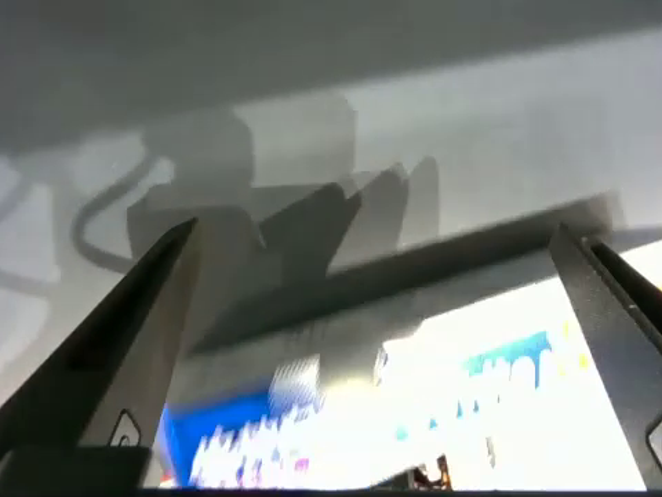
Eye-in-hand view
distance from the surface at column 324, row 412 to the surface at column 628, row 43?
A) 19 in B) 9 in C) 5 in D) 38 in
B)
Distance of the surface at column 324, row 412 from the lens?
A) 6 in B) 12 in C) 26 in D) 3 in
A)
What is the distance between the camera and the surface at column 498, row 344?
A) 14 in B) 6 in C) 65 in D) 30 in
B)
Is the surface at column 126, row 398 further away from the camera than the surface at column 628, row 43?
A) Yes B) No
B)
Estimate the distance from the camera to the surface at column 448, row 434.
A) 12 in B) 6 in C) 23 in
B)
